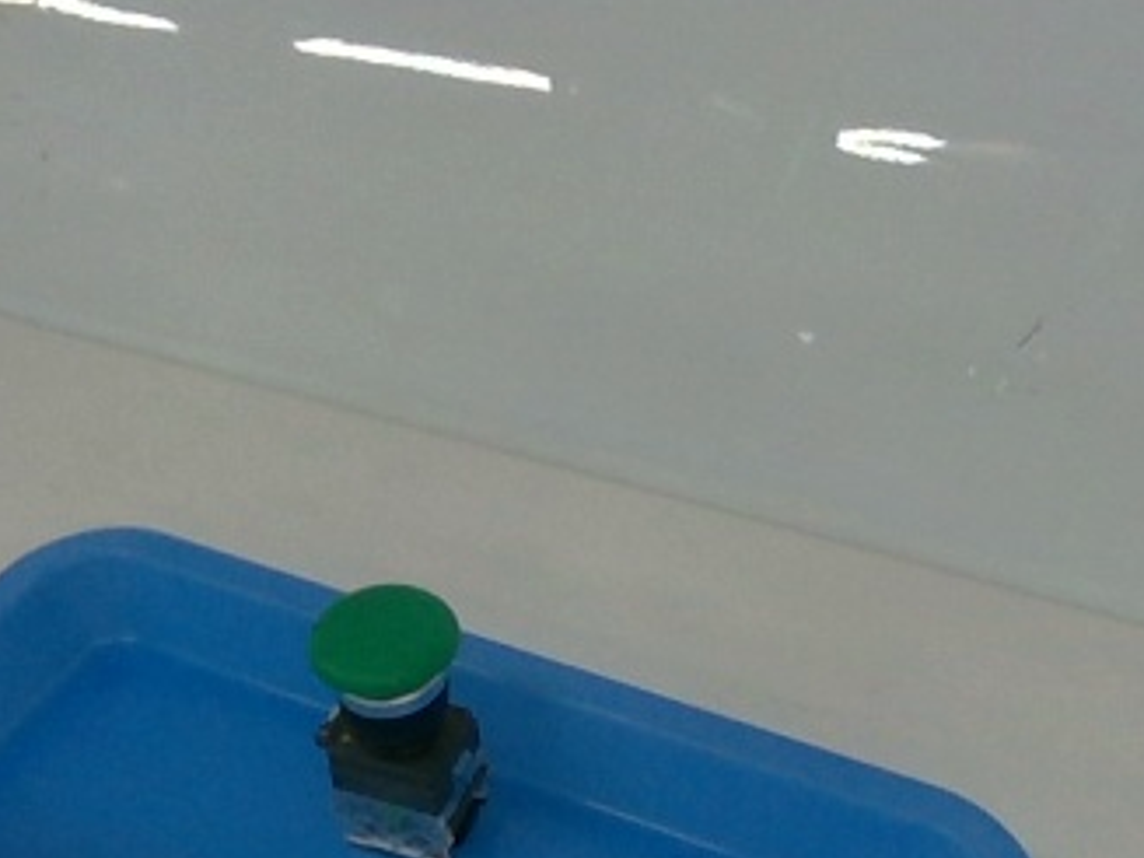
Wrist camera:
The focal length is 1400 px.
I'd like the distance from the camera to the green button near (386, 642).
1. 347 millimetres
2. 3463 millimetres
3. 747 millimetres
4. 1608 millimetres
1. 347 millimetres

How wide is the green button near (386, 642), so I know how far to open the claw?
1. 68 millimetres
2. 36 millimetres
2. 36 millimetres

